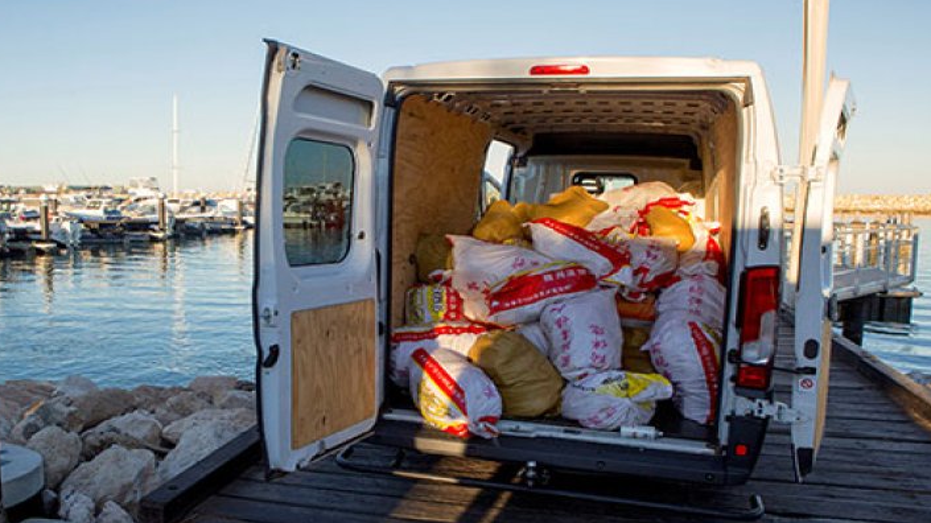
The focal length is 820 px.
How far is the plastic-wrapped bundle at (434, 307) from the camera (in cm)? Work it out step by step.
Edge pixels: (405, 305), (462, 305)
True size ≈ 33.0 cm
Apparent size = 462 − 405 = 57 px
Distance from the camera = focal length × true size ÷ apparent size = 820 × 33.0 ÷ 57 = 474.7 cm
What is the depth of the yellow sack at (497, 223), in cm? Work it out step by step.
Edge pixels: (474, 226), (522, 226)
True size ≈ 31.0 cm
Apparent size = 522 − 474 = 48 px
Distance from the camera = focal length × true size ÷ apparent size = 820 × 31.0 ÷ 48 = 529.6 cm
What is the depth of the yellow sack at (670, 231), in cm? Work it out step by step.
Edge pixels: (644, 215), (695, 241)
True size ≈ 34.8 cm
Apparent size = √((695 − 644)² + (241 − 215)²) = 57 px
Distance from the camera = focal length × true size ÷ apparent size = 820 × 34.8 ÷ 57 = 500.6 cm
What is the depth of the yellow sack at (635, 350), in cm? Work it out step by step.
Edge pixels: (638, 327), (638, 372)
True size ≈ 25.6 cm
Apparent size = 372 − 327 = 45 px
Distance from the camera = focal length × true size ÷ apparent size = 820 × 25.6 ÷ 45 = 466.5 cm
